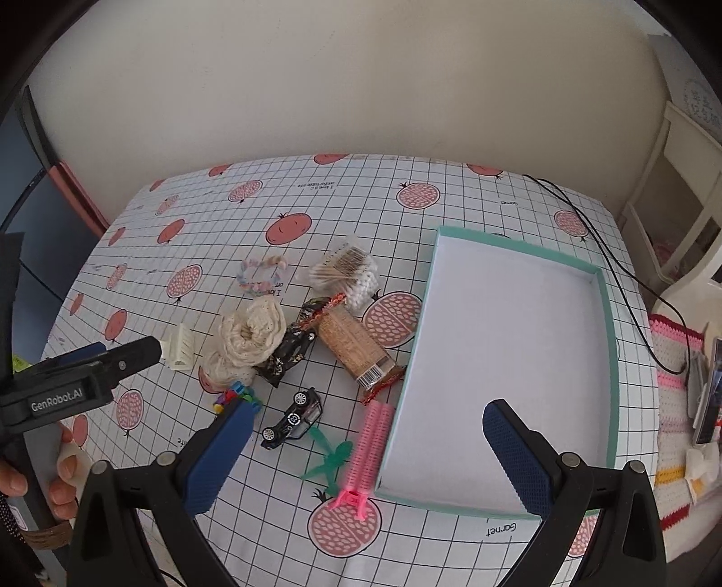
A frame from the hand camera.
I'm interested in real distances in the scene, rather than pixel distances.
> How much distance lies between the spot at 437,271 and the spot at 205,382, point to point? Tell me briefly.
Roughly 31.4 centimetres in a straight line.
> What's the camera depth reading for the spot at 420,350? Tell me briefly.
About 28.6 centimetres.
> Does the spot at 205,382 fall at a range of less than 13 centimetres from the camera?
no
> Not the pixel distance, the real one: how far is the spot at 488,519 from the spot at 420,350? Tell me briefly.
Roughly 19.5 centimetres in a straight line.
> Depth reading at the spot at 437,271? Tell me briefly.
Around 33.7 centimetres.
